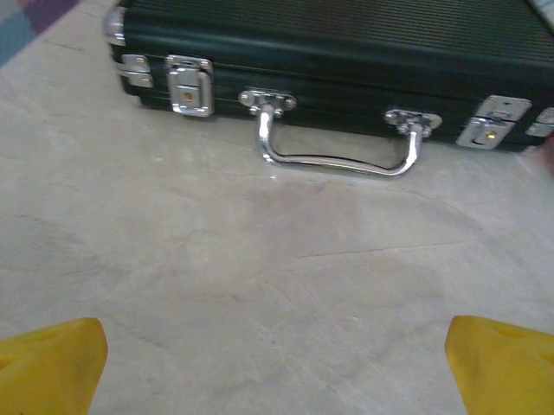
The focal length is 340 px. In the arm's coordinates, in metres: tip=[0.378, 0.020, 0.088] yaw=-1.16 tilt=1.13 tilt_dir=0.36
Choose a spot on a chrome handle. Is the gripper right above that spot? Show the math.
Chrome handle: pixel (337, 162)
Where the gripper would land: (256, 388)
Error right in the picture ≈ 0.047 m
Error up in the picture ≈ 0.129 m
Picture right, in the arm's axes = (cos(yaw), sin(yaw)) = (cos(-1.16), sin(-1.16)) = (0.399, -0.917)
Picture up, in the arm's axes = (-sin(yaw), cos(yaw)) = (0.917, 0.399)
Move = error right × picture right + error up × picture up = 0.047 × (0.399, -0.917) + 0.129 × (0.917, 0.399) = (0.137, 0.008) m
Target = tip + move = (0.378, 0.020) + (0.137, 0.008) = (0.515, 0.028) m
Length of the move = √(0.137² + 0.008²) = 0.137 m
Lined up (within 0.02 m)? 0.137 ≥ 0.02, so no
